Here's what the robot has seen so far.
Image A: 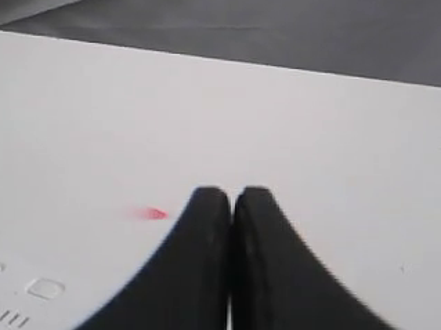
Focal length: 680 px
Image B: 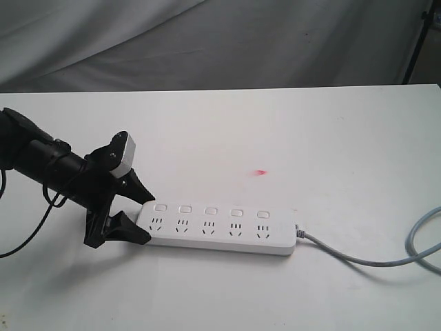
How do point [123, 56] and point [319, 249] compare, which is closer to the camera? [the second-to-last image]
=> Looks like point [319, 249].
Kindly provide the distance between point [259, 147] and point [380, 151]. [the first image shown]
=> I'd say 0.103 m.
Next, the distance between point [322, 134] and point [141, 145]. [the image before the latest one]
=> roughly 0.160 m
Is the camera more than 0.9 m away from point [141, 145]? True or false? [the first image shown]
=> False
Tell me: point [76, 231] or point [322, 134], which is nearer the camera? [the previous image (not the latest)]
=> That's point [76, 231].
